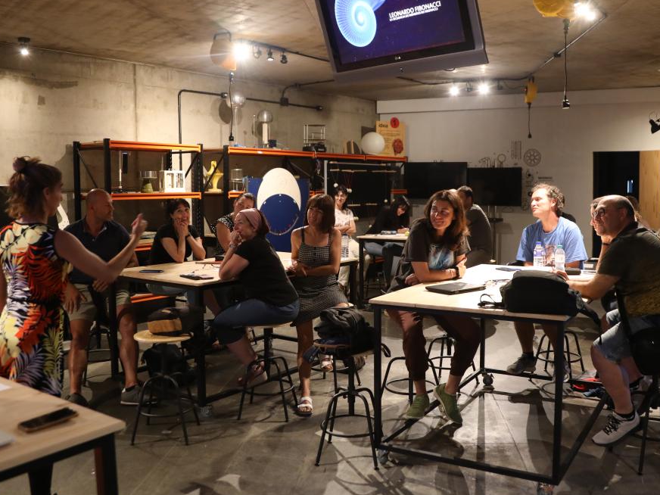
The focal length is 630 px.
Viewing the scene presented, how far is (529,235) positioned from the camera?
4858 mm

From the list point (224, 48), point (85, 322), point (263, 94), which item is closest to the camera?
point (85, 322)

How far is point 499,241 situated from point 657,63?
4.10m

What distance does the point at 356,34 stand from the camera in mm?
3433

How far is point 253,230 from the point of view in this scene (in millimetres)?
4210

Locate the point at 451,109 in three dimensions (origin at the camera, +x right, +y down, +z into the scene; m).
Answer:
(2.15, -2.45, 10.96)

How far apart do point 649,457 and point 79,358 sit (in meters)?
3.75

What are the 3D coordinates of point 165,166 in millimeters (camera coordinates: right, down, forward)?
(-2013, -1001, 7731)

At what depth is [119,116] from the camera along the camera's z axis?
7.41 meters

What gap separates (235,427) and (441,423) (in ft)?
4.38

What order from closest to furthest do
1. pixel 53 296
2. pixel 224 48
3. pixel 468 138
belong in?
pixel 53 296
pixel 224 48
pixel 468 138

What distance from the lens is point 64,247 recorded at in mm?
2660

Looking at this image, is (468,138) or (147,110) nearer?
(147,110)

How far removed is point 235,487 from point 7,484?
4.00 ft

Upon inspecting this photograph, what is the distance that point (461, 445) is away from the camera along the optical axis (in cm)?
374

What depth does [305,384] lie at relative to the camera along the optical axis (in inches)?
172

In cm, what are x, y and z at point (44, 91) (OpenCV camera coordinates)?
(-302, -166, 669)

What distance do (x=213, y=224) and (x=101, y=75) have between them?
7.67 ft

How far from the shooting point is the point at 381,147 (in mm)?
10671

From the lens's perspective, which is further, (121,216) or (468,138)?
(468,138)

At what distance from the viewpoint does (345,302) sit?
4.56 metres

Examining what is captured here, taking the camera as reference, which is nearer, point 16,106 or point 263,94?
point 16,106

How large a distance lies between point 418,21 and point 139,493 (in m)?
2.79
